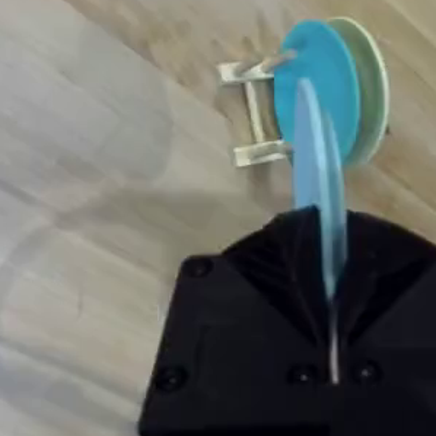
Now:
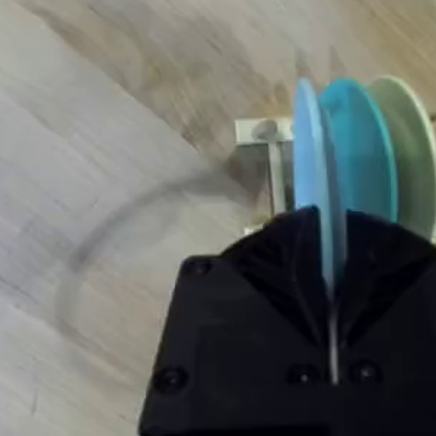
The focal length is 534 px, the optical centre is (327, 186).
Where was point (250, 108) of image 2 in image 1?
[225, 55]
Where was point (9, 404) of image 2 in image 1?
[61, 307]
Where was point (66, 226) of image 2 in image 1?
[91, 158]
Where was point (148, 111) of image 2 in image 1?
[146, 62]
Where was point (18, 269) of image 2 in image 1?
[56, 195]
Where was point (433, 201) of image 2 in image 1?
[382, 95]
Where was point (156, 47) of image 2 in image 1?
[148, 11]
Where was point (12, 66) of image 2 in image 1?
[33, 31]
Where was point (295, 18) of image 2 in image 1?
out of view
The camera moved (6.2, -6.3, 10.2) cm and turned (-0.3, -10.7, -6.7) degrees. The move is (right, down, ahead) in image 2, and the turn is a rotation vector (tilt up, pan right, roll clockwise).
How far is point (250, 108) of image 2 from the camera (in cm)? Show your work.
Match in image 1: (225, 55)
Lens distortion: small
Corrected for the turn = (225, 55) rotated by (0.3, 10.7, 6.7) degrees = (341, 49)
Disparity in x = 341 − 250 = 91 px
Pixels from centre = 341 − 327 = 14 px
Depth = (focal length × move right − pixels from centre × move ahead) / disparity = (534 × 6.2 − 14 × 10.2) / 91 = (3310.8 − 142.8) / 91 = 3168 / 91 = 34.8 cm
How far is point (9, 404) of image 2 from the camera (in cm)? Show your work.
Match in image 1: (61, 307)
Lens distortion: small
Corrected for the turn = (61, 307) rotated by (0.3, 10.7, 6.7) degrees = (165, 272)
Disparity in x = 165 − 9 = 156 px
Pixels from centre = 165 − 327 = -162 px
Depth = (focal length × move right − pixels from centre × move ahead) / disparity = (534 × 6.2 − (-162) × 10.2) / 156 = (3310.8 − (-1652.4)) / 156 = 4963.2 / 156 = 31.8 cm
